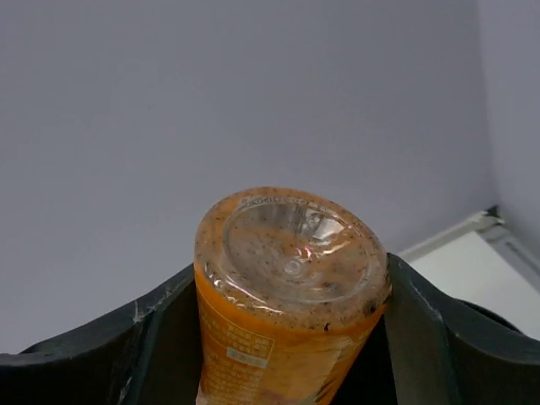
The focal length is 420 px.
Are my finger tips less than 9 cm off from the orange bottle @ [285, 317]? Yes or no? Yes.
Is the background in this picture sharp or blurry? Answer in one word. Blurry
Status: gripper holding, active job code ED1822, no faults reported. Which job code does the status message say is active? Job code ED1822
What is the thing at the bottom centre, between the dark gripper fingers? An upside-down orange bottle
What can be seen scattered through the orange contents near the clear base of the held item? Small dark specks are scattered through it.
